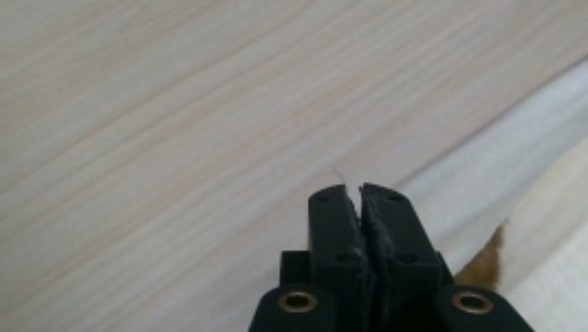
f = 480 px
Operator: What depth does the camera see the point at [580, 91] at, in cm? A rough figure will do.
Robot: 19 cm
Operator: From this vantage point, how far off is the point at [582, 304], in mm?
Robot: 147 mm
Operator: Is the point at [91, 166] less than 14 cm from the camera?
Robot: no
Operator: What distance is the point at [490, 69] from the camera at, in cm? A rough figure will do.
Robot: 21 cm
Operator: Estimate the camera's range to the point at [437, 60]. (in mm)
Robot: 211 mm
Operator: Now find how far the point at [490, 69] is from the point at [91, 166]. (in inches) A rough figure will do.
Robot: 7 in
